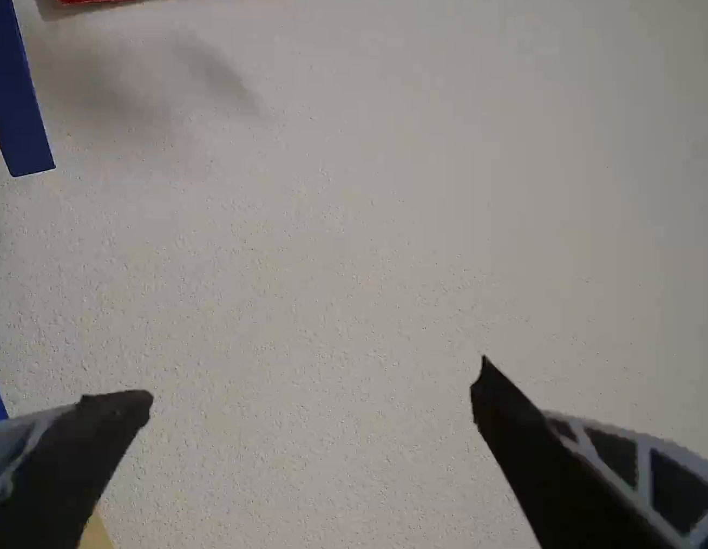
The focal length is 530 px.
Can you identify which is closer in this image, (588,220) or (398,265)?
(398,265)

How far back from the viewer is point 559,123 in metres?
0.741

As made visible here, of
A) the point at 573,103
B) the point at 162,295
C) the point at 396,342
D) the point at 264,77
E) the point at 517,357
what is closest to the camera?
the point at 162,295

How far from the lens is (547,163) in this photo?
70.0cm

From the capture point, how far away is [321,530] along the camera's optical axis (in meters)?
0.441

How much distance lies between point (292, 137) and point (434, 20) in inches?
13.04

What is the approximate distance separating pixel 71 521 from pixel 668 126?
0.965m

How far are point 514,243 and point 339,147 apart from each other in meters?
0.236

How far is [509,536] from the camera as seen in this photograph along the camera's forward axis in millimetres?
487

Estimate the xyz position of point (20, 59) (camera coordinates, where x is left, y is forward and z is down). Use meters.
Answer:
(0.233, 0.332, -0.152)

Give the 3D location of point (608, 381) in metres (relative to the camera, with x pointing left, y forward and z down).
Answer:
(-0.286, 0.588, 0.120)

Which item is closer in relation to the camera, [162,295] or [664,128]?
[162,295]

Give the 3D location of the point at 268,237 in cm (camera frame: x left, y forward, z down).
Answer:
(8.7, 53.8, -3.8)

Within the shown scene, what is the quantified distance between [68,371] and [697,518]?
46.7 cm

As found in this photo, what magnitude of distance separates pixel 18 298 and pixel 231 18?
437 mm

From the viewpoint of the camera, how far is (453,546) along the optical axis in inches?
18.42

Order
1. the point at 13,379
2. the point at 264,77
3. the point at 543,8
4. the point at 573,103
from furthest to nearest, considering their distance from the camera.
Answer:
the point at 543,8
the point at 573,103
the point at 264,77
the point at 13,379

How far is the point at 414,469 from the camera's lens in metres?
0.486

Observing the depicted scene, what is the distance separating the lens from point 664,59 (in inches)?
35.73

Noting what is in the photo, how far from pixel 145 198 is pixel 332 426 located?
29.1 centimetres

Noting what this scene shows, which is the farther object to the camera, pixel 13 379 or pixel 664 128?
pixel 664 128

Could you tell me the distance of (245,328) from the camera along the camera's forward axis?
49.3 centimetres

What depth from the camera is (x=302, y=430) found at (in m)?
0.470
